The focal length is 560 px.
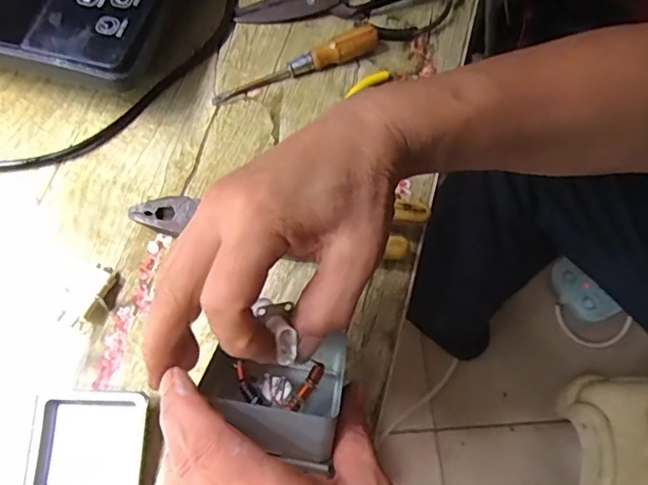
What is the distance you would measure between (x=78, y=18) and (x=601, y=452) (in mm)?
746

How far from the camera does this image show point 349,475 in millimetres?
264

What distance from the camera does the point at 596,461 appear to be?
0.708 meters

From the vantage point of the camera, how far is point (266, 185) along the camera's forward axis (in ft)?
0.805

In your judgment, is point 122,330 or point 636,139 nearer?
point 636,139

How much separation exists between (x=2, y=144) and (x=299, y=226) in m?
0.332

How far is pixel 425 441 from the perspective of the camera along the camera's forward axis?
2.675 ft

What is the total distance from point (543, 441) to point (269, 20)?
0.696 meters

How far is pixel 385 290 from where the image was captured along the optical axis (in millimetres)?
409

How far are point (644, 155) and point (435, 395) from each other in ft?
1.870

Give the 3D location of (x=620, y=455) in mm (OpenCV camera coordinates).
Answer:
(359, 258, 668)

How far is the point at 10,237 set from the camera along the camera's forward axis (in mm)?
423

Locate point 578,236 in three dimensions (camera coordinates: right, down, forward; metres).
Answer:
(0.213, -0.005, 0.469)

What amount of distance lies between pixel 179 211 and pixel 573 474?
707mm

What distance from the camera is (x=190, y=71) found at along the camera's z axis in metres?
0.488

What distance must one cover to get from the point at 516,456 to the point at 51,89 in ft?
2.495

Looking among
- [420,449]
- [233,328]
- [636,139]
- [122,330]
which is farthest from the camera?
[420,449]

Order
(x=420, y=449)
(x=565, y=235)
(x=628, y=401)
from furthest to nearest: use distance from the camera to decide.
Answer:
(x=420, y=449), (x=628, y=401), (x=565, y=235)

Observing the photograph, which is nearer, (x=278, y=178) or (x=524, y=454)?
(x=278, y=178)

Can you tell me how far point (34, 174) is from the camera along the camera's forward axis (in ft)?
1.441

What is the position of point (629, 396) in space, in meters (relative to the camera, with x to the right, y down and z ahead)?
(0.386, 0.195, 0.701)

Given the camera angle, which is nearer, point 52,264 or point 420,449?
point 52,264

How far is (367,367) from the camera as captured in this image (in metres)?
0.388
